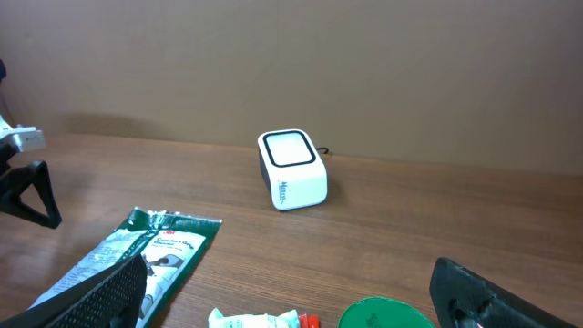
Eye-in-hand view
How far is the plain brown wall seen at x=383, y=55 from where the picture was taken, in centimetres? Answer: around 53.2 centimetres
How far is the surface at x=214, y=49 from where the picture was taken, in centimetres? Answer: around 60.8 centimetres
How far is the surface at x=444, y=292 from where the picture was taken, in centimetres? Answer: around 8.7 centimetres
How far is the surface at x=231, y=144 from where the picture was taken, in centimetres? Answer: around 70.1 centimetres
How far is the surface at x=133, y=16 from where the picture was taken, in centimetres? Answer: around 61.9 centimetres
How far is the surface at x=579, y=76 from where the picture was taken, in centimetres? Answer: around 47.2 centimetres
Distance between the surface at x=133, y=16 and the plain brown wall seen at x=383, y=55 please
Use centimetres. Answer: around 51.9 centimetres
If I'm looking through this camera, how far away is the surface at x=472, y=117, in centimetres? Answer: around 54.1 centimetres
